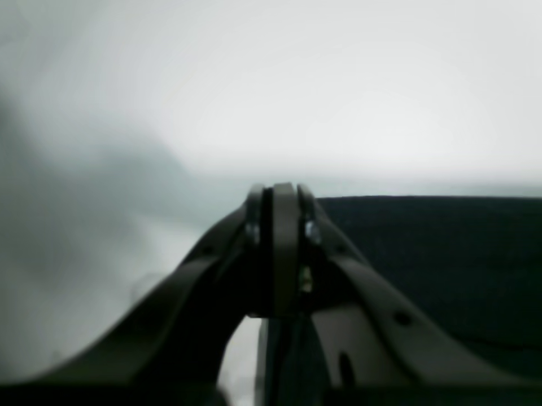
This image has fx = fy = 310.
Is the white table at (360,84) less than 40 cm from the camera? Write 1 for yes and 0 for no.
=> 1
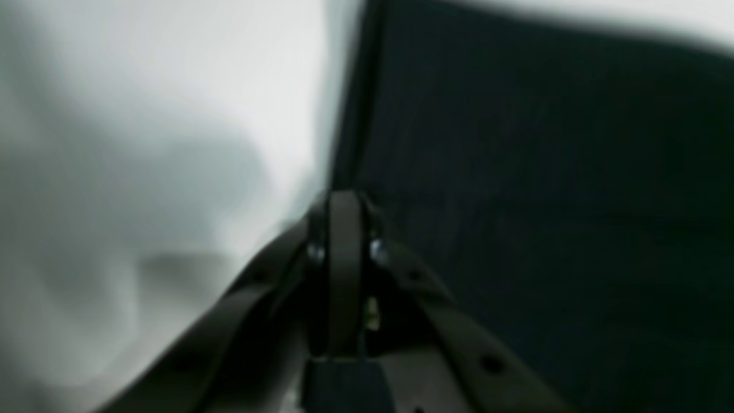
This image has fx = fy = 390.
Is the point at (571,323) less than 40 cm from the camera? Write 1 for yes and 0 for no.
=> 1
